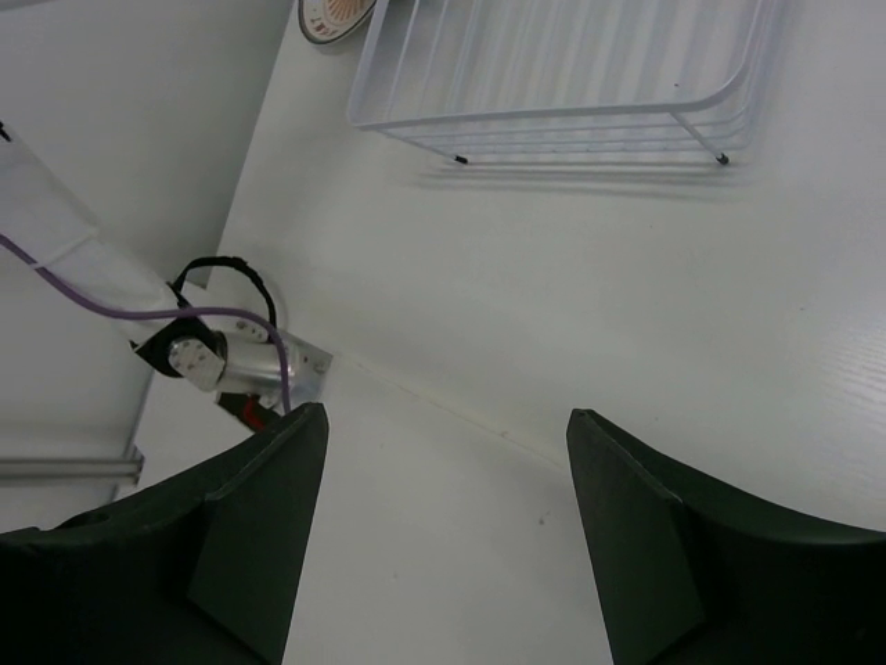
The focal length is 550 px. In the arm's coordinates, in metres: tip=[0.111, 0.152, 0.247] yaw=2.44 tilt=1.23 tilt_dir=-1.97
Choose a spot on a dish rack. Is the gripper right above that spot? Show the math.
Dish rack: pixel (505, 82)
Where the gripper would land: (706, 452)
Offset right in the picture ≈ -0.129 m
Offset up in the picture ≈ 0.337 m
Picture right, in the arm's axes = (cos(yaw), sin(yaw)) = (cos(2.44), sin(2.44)) = (-0.764, 0.645)
Picture up, in the arm's axes = (-sin(yaw), cos(yaw)) = (-0.645, -0.764)
Move = offset right × picture right + offset up × picture up = -0.129 × (-0.764, 0.645) + 0.337 × (-0.645, -0.764) = (-0.119, -0.341) m
Goal = tip + move = (0.111, 0.152) + (-0.119, -0.341) = (-0.008, -0.189) m
Distance to move = √((-0.119)² + (-0.341)²) = 0.361 m
Lined up (within 0.02 m)? 0.361 ≥ 0.02, so no
